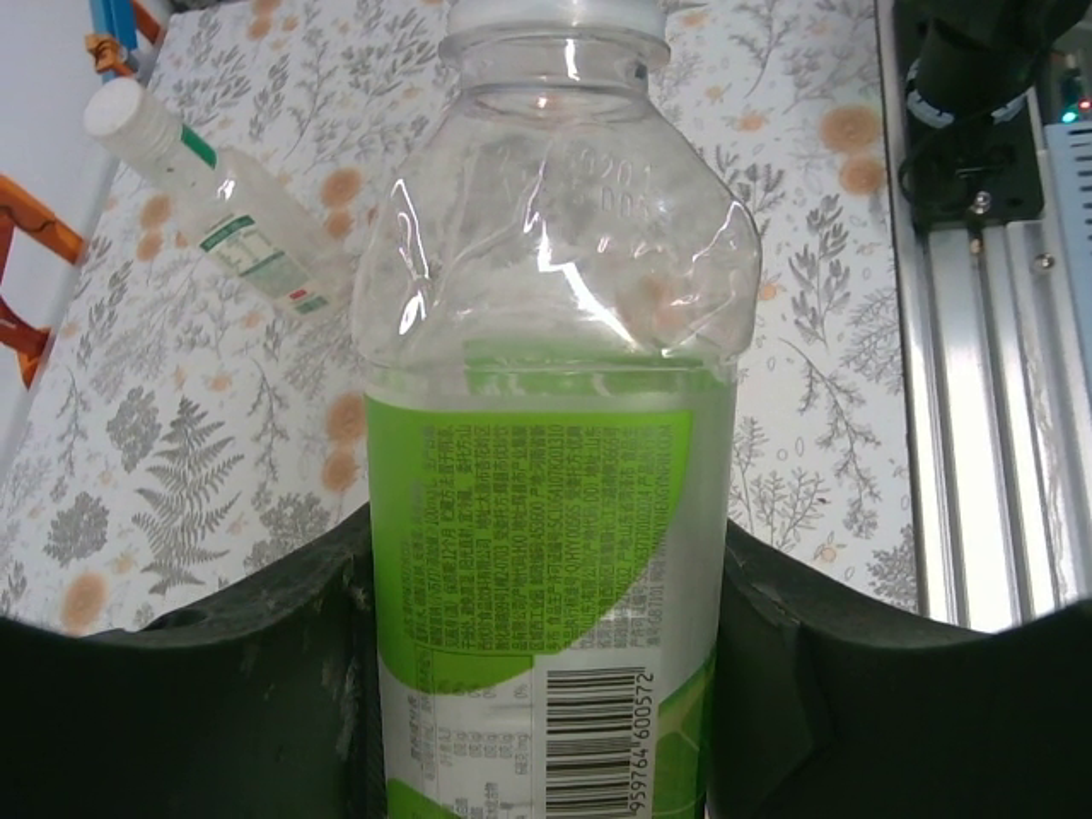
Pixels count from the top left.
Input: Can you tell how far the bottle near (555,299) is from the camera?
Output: 0.079 meters
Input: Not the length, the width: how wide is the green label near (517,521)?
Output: 0.037 meters
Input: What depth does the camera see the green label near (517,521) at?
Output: 0.081 meters
